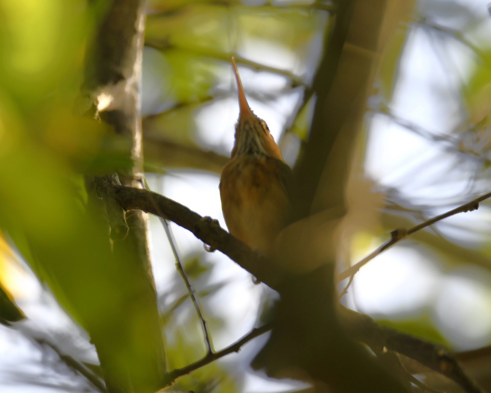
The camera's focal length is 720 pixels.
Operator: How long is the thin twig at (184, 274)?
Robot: 15 cm
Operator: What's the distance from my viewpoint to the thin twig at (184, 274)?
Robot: 60 cm
